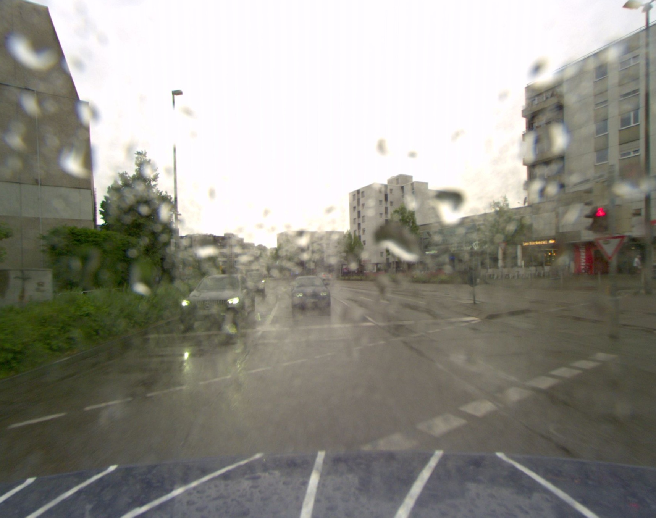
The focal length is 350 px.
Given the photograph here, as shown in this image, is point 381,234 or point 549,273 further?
point 381,234

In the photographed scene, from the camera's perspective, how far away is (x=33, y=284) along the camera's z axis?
25.6 ft

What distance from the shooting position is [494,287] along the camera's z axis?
949 inches

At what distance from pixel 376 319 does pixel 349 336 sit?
3.00 meters

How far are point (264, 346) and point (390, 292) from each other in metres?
16.2

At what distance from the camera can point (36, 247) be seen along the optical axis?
17257 millimetres

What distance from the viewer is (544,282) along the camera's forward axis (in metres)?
26.3

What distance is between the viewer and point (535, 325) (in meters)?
9.38

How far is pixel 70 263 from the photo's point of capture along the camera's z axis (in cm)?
1522

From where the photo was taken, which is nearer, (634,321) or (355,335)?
(355,335)

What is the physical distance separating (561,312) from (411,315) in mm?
4990

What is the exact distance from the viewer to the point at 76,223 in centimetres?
1822

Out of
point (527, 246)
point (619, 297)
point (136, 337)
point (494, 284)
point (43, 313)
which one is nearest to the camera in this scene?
point (43, 313)

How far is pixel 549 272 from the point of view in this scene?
33.9m

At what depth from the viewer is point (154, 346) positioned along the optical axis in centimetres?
1070

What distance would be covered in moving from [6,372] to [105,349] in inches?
90.0

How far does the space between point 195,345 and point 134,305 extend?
2.73 metres

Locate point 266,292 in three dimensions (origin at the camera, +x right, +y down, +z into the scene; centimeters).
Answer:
(-476, 268, 2662)

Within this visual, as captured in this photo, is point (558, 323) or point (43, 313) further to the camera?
point (558, 323)

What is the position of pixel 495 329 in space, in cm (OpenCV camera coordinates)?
(446, 190, 925)

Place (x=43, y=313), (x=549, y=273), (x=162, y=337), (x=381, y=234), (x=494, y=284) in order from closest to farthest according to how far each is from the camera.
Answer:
1. (x=43, y=313)
2. (x=162, y=337)
3. (x=494, y=284)
4. (x=549, y=273)
5. (x=381, y=234)

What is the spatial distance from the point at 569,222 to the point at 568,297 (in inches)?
816

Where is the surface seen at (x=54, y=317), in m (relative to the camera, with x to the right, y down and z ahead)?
(-5.68, 1.23, 7.08)
